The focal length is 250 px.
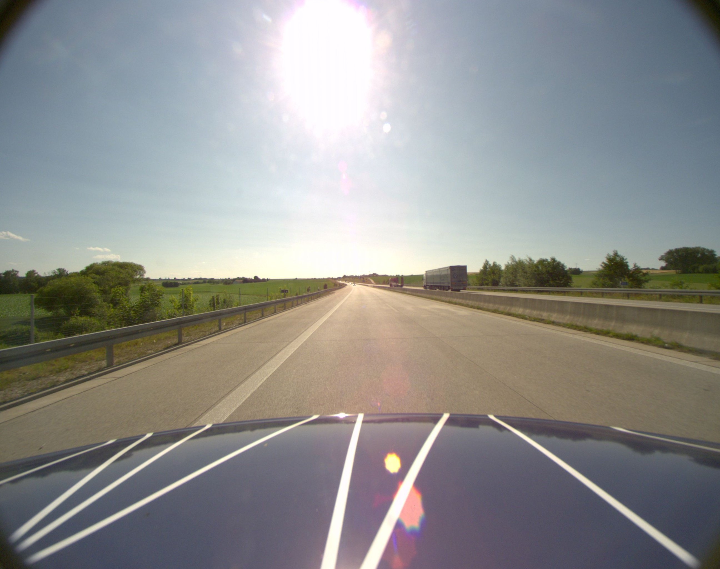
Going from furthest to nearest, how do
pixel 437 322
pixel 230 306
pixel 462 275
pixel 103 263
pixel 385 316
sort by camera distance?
pixel 103 263 > pixel 462 275 > pixel 230 306 > pixel 385 316 > pixel 437 322

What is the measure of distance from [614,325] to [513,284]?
35899 millimetres

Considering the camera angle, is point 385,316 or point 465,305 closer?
point 385,316

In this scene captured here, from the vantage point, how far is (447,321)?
1053 cm

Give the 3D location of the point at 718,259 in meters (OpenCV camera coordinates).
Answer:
(23.17, -1.81, 16.40)

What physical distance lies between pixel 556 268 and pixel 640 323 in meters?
31.1

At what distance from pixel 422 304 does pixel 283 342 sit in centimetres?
1290

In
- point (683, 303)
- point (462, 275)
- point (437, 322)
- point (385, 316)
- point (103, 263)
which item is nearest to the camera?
point (437, 322)

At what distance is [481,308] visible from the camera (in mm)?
13729

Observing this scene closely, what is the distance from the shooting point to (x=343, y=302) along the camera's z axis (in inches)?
884

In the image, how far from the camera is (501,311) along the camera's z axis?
12.0 metres

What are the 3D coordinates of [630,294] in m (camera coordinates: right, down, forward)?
(19.50, 0.50, 18.34)

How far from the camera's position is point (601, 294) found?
22.4 meters

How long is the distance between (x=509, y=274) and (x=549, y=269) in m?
7.85

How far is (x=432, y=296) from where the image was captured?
77.9 feet

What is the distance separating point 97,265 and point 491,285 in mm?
84473

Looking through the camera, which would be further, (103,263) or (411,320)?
(103,263)

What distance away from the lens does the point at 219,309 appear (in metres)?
20.0

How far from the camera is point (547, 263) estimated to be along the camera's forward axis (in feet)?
110

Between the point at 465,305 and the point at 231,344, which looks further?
the point at 465,305

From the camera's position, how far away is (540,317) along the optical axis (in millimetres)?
9383

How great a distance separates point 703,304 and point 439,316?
16.3 meters

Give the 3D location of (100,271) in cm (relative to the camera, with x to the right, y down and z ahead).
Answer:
(-5645, -349, 5468)
